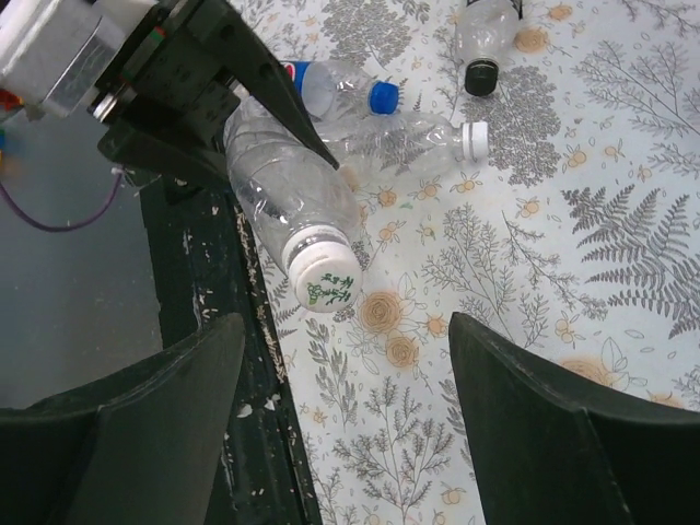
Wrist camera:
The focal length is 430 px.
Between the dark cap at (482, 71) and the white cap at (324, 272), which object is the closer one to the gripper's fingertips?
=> white cap
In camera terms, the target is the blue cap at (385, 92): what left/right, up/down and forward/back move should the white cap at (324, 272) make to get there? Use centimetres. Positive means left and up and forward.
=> [-4.5, 17.3, 24.6]
